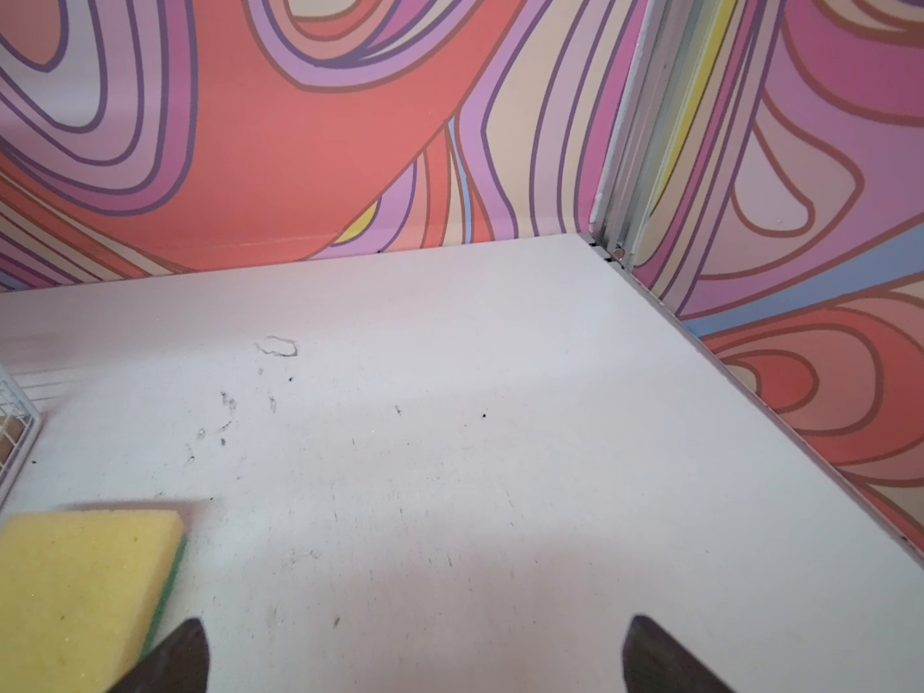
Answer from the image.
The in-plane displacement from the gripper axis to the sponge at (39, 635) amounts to 4.9 in left and 2.0 in down.
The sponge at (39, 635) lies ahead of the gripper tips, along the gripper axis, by 1.5 in.
